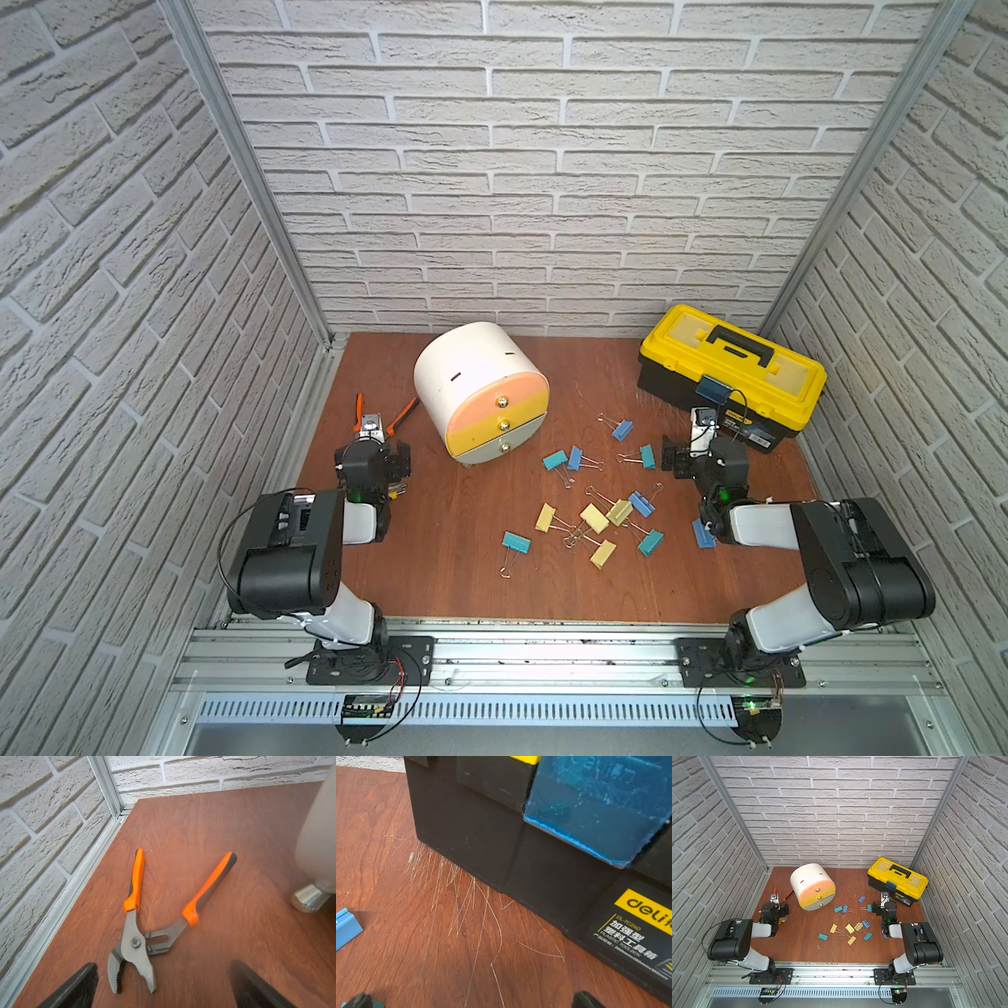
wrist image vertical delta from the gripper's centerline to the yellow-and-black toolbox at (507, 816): 0.063m up.
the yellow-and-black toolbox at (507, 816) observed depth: 0.151m.
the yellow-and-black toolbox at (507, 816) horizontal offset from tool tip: 0.023m right.
